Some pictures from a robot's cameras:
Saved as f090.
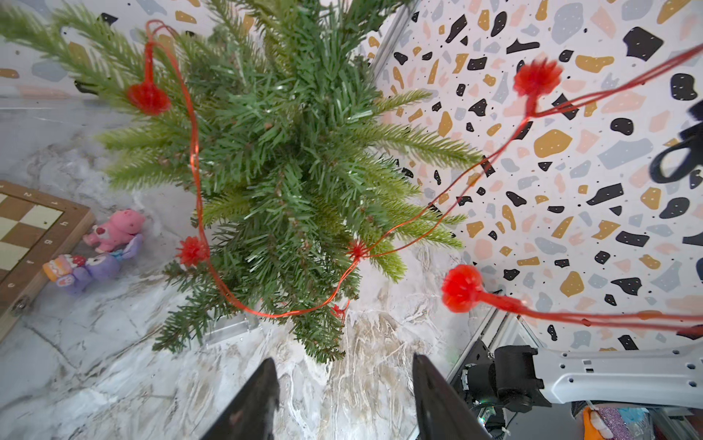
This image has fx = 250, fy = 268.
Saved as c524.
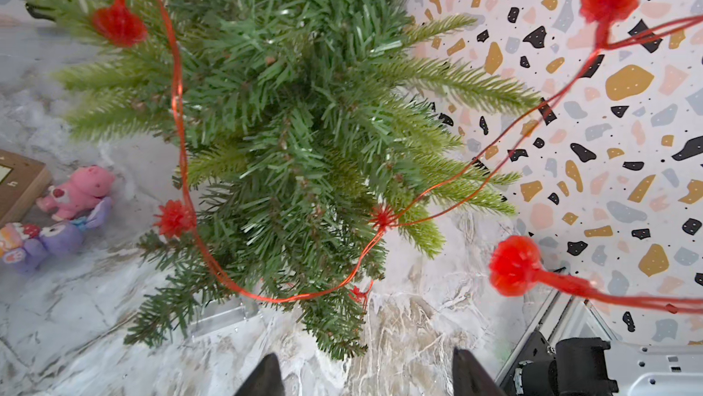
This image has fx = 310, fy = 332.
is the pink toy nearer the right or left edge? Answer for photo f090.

Left.

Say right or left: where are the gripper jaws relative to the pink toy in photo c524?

Right.

